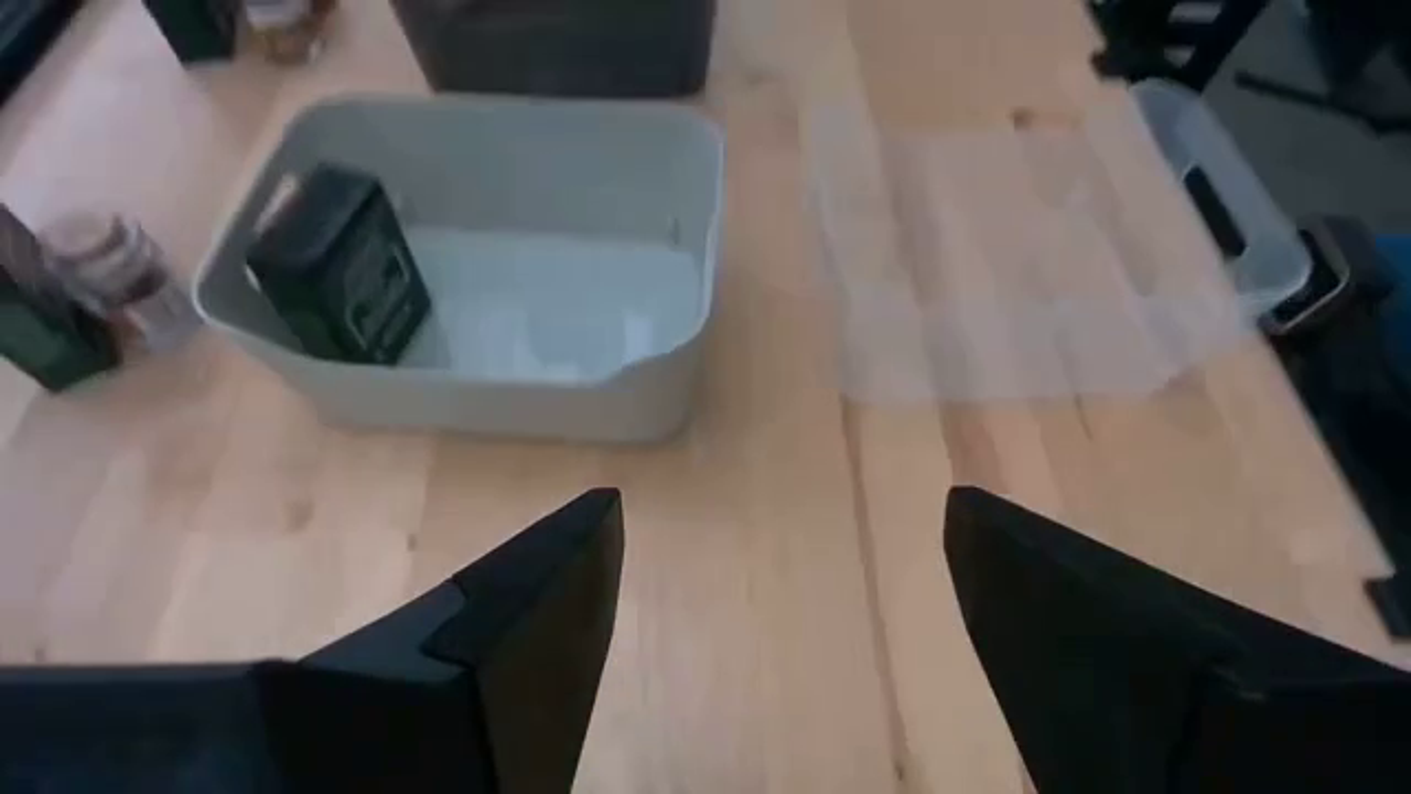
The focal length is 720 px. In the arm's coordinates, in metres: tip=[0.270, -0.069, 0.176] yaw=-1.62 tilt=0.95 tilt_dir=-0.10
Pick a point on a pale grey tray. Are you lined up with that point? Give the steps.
Pale grey tray: pixel (475, 331)
Where the gripper would land if lowered vertically: (707, 741)
Gap right in the picture ≈ -0.115 m
Gap up in the picture ≈ 0.184 m
Picture right, in the arm's axes = (cos(yaw), sin(yaw)) = (cos(-1.62), sin(-1.62)) = (-0.049, -0.999)
Picture up, in the arm's axes = (-sin(yaw), cos(yaw)) = (0.999, -0.049)
Move = gap right · picture right + gap up · picture up = -0.115 · (-0.049, -0.999) + 0.184 · (0.999, -0.049) = (0.189, 0.106) m
New position = tip + move = (0.270, -0.069) + (0.189, 0.106) = (0.459, 0.037) m
Distance to move = √(0.189² + 0.106²) = 0.217 m
Lined up (within 0.02 m)? 0.217 ≥ 0.02, so no
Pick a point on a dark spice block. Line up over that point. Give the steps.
Dark spice block: pixel (334, 261)
Where the gripper would land if lowered vertically: (707, 741)
Gap right in the picture ≈ -0.149 m
Gap up in the picture ≈ 0.155 m
Picture right, in the arm's axes = (cos(yaw), sin(yaw)) = (cos(-1.62), sin(-1.62)) = (-0.049, -0.999)
Picture up, in the arm's axes = (-sin(yaw), cos(yaw)) = (0.999, -0.049)
Move = gap right · picture right + gap up · picture up = -0.149 · (-0.049, -0.999) + 0.155 · (0.999, -0.049) = (0.162, 0.141) m
New position = tip + move = (0.270, -0.069) + (0.162, 0.141) = (0.432, 0.072) m
Distance to move = √(0.162² + 0.141²) = 0.215 m
Lined up already (within 0.02 m)? 0.215 ≥ 0.02, so no
